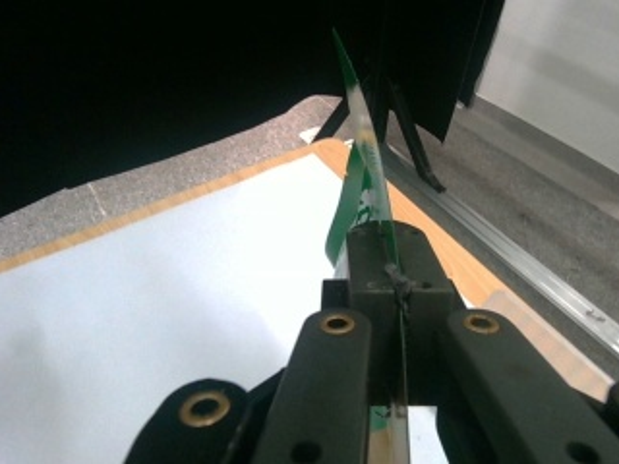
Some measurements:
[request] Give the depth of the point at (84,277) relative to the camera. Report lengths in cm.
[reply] Maybe 44.6 centimetres.
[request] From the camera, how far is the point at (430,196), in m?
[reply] Looks like 1.476 metres.
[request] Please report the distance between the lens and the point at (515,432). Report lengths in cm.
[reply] I'd say 4.7 centimetres.
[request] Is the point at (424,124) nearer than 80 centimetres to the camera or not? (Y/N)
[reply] N
